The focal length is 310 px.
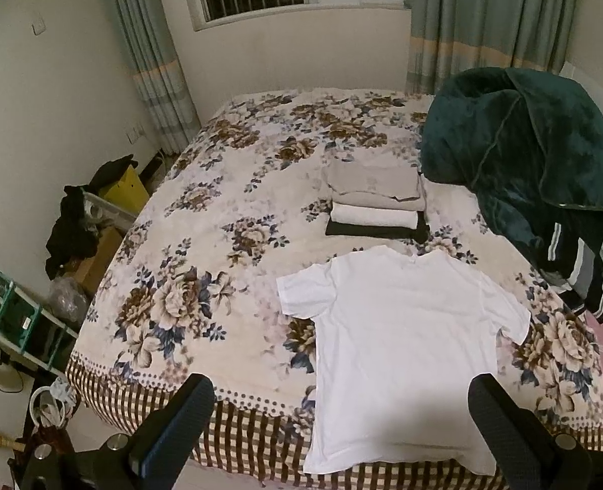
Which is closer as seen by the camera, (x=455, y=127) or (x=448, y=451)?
(x=448, y=451)

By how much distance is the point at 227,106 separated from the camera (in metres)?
1.610

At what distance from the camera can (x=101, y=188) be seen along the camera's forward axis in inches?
62.65

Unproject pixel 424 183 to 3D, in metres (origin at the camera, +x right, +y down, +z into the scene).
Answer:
(0.427, -0.227, 1.021)

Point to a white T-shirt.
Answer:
(404,351)

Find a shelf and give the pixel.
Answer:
(15,316)

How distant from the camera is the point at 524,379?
22.01 inches

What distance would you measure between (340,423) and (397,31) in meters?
1.820

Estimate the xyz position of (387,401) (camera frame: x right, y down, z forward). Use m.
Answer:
(0.180, 0.336, 0.590)

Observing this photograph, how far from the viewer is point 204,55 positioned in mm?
1730

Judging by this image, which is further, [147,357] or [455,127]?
[455,127]

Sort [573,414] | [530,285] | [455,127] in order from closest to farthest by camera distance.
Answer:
[573,414] < [530,285] < [455,127]

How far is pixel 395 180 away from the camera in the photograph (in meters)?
0.847

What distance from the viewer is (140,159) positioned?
2.065 metres

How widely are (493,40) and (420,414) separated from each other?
1785 millimetres

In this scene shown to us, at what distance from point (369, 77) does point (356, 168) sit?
111.7 cm

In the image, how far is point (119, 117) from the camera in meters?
1.805

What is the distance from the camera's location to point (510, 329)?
0.646 metres

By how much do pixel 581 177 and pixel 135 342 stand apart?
148.0 cm
